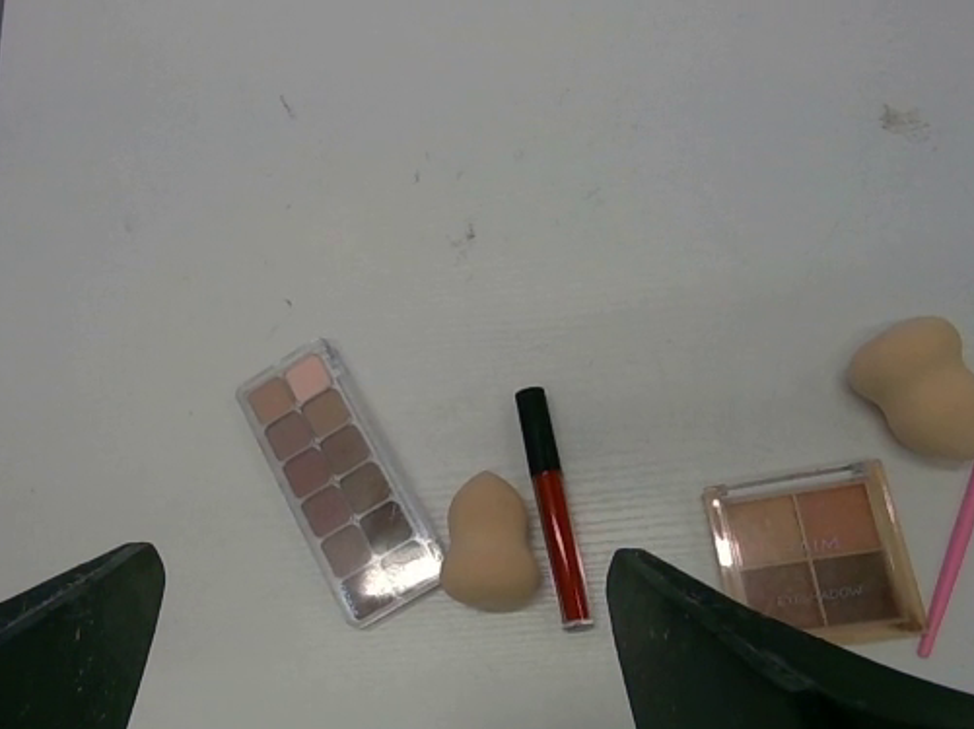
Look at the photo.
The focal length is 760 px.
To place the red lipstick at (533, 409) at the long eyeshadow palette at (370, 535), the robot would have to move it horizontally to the left in the image.
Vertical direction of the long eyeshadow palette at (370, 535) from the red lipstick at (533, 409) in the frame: down
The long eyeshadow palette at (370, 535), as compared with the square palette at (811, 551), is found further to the left in the image.
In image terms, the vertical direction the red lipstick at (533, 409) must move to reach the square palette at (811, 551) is down.
